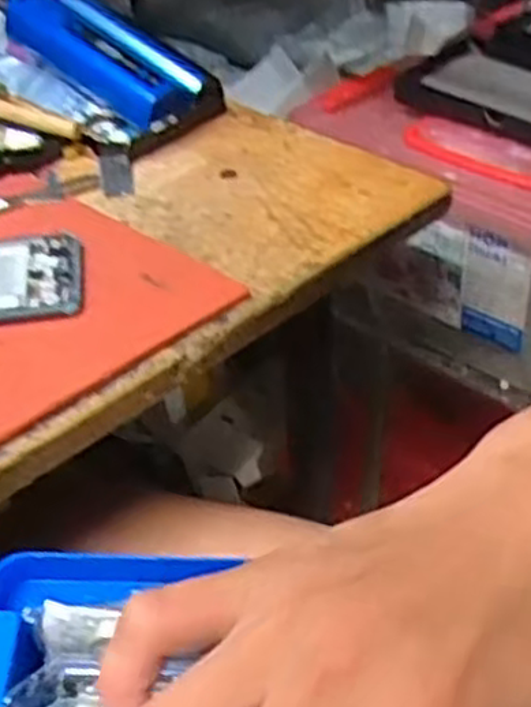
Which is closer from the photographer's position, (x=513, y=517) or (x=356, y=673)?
(x=356, y=673)

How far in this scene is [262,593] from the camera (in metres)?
0.222

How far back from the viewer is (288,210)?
0.552 metres

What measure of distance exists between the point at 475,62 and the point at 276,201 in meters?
0.263

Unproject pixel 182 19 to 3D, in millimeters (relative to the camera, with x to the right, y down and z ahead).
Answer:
(-82, -338, 991)

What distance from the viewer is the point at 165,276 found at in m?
0.491

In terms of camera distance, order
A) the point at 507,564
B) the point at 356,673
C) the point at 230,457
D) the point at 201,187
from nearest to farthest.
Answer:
the point at 356,673, the point at 507,564, the point at 201,187, the point at 230,457

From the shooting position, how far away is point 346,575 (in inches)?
8.54

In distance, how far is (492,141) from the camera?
665mm

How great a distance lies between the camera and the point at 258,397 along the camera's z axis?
1.070m

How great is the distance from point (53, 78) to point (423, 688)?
0.538 m

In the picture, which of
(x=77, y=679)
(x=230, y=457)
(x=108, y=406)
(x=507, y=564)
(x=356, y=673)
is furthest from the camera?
(x=230, y=457)

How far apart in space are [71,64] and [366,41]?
437mm

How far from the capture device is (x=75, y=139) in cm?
59.6

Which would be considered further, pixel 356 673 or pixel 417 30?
pixel 417 30

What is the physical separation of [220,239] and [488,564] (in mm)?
343

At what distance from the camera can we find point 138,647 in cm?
21.8

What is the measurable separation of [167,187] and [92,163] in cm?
5.7

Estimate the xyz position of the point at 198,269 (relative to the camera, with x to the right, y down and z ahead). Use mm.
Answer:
(-34, -43, 494)

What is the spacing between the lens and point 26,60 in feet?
2.087

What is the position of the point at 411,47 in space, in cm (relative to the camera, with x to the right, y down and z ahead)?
(12.6, -25.7, 79.9)

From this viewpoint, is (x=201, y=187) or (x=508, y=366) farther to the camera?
(x=508, y=366)

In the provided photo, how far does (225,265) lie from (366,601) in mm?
321
